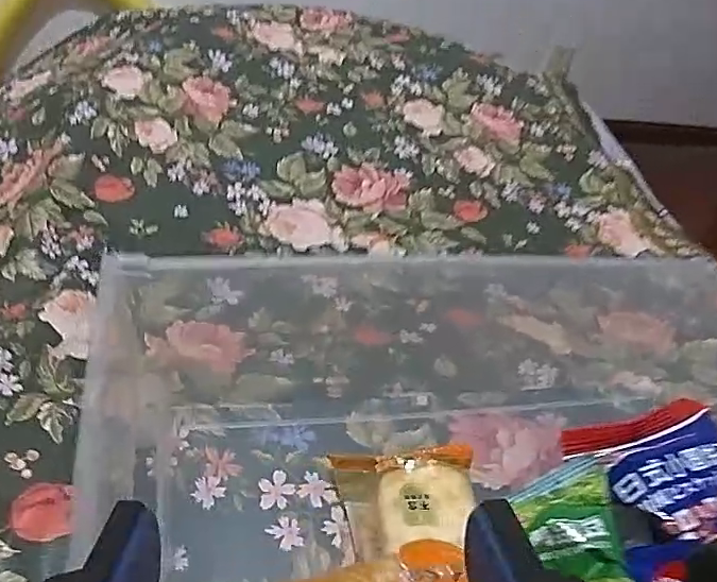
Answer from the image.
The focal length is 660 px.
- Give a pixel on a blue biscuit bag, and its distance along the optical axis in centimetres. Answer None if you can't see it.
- [687, 501], 20.1 cm
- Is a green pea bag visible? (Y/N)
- Y.
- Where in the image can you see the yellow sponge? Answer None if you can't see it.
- None
